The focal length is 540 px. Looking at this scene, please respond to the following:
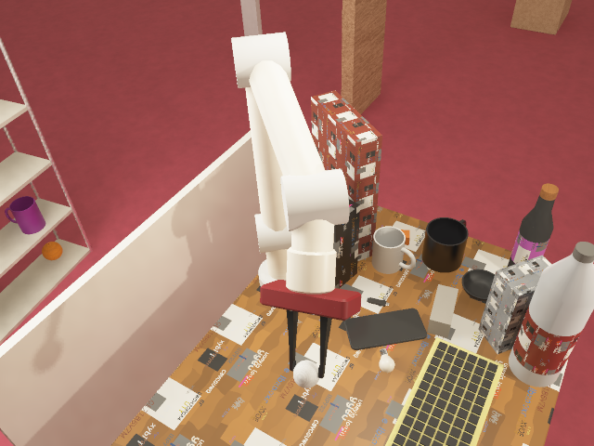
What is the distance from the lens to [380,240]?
1199 millimetres

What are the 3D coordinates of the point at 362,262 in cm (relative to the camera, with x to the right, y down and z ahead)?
(14.8, 8.9, 121.4)

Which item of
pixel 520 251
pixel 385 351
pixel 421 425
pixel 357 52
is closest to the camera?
pixel 421 425

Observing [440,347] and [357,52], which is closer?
[440,347]

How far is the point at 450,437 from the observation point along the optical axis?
893 mm

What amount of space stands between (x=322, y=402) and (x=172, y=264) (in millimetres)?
476

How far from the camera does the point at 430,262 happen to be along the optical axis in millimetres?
1179

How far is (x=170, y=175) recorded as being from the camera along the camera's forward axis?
8.774 ft

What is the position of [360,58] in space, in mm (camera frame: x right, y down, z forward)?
(324, -840, 2744)

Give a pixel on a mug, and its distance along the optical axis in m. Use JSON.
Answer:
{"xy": [390, 255], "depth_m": 1.146}

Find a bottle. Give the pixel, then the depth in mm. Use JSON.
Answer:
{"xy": [535, 228], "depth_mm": 1057}

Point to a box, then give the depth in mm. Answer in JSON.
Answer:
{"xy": [510, 302], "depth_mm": 936}

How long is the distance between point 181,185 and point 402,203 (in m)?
1.056

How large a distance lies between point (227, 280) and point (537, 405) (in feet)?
2.700

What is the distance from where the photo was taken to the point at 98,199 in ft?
8.399

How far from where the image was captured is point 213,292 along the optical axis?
142.6 cm

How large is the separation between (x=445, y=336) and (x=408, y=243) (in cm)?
25.8

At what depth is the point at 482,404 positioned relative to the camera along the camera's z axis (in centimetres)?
93.3

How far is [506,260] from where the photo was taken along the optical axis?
3.930 feet

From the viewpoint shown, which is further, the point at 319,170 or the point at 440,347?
the point at 440,347
